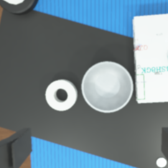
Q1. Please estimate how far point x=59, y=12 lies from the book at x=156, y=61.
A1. around 23 cm

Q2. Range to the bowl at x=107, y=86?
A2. around 43 cm

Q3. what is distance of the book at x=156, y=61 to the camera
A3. around 39 cm

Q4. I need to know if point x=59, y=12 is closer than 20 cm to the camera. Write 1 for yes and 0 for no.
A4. 0

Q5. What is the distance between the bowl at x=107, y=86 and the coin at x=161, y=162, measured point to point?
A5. around 22 cm

